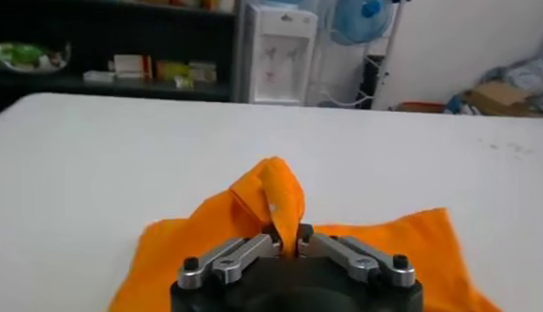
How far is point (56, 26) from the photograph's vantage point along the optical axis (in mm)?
1541

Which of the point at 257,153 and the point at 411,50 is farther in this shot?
the point at 411,50

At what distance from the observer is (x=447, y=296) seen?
0.912 ft

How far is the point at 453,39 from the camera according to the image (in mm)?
2026

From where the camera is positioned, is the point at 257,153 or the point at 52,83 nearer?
the point at 257,153

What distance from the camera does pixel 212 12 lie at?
143.2 cm

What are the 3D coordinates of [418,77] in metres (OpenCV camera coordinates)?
(0.989, -0.528, 2.119)

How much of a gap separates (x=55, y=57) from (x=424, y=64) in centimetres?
216.0

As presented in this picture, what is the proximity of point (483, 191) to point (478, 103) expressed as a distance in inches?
77.92

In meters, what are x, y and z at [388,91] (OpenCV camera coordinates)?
(0.791, -0.433, 2.134)

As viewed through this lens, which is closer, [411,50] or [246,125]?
[246,125]

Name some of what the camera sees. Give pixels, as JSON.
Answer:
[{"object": "fabric", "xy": [277, 199]}]

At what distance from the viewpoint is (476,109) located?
79.29 inches

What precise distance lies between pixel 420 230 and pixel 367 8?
1.267 metres

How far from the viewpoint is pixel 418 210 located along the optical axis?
401mm

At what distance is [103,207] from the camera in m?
0.341

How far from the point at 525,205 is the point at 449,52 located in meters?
1.965

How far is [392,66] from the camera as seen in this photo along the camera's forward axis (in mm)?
2041
